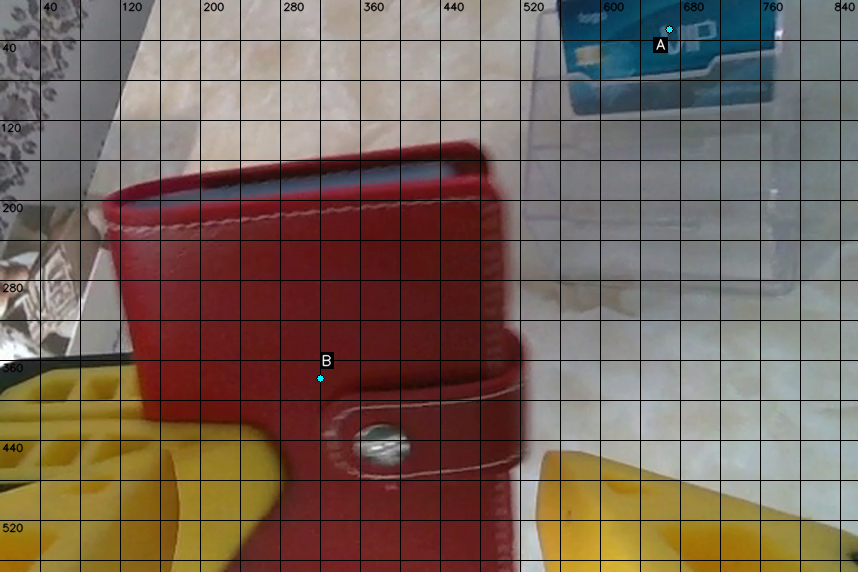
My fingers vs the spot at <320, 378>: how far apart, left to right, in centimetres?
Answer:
0.7 centimetres left, approximately.
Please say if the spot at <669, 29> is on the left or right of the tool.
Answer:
Right.
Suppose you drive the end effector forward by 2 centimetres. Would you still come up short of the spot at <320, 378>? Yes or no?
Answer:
yes
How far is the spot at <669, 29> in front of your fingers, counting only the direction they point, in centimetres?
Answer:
Estimated 22.4 centimetres.
